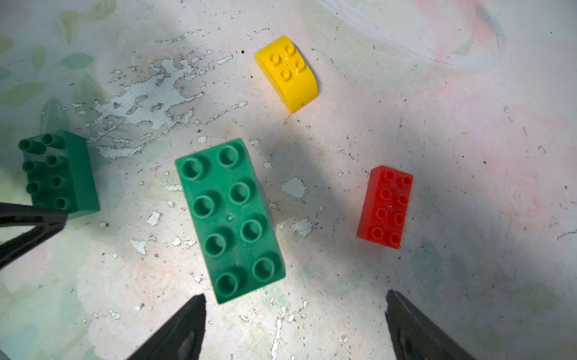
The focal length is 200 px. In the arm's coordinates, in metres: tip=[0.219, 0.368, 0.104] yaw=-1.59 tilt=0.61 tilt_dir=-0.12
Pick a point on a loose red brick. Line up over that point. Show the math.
Loose red brick: pixel (385, 206)
Where the gripper would land: (285, 260)
Offset right in the picture ≈ 0.086 m
Offset up in the picture ≈ 0.046 m
Picture right, in the arm's axes = (cos(yaw), sin(yaw)) = (cos(-1.59), sin(-1.59)) = (-0.019, -1.000)
Picture up, in the arm's axes = (-sin(yaw), cos(yaw)) = (1.000, -0.019)
Move = offset right × picture right + offset up × picture up = 0.086 × (-0.019, -1.000) + 0.046 × (1.000, -0.019) = (0.044, -0.087) m
Target = tip + move = (0.219, 0.368) + (0.044, -0.087) = (0.263, 0.281) m
Distance to move = √(0.044² + (-0.087)²) = 0.097 m
Lined up already (within 0.02 m)? 0.097 ≥ 0.02, so no
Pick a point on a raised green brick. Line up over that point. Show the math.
Raised green brick: pixel (230, 218)
Where the gripper would land: (285, 260)
Offset right in the picture ≈ -0.029 m
Offset up in the picture ≈ 0.036 m
Picture right, in the arm's axes = (cos(yaw), sin(yaw)) = (cos(-1.59), sin(-1.59)) = (-0.019, -1.000)
Picture up, in the arm's axes = (-sin(yaw), cos(yaw)) = (1.000, -0.019)
Move = offset right × picture right + offset up × picture up = -0.029 × (-0.019, -1.000) + 0.036 × (1.000, -0.019) = (0.037, 0.028) m
Target = tip + move = (0.219, 0.368) + (0.037, 0.028) = (0.256, 0.396) m
Distance to move = √(0.037² + 0.028²) = 0.046 m
Lined up already (within 0.02 m)? 0.046 ≥ 0.02, so no
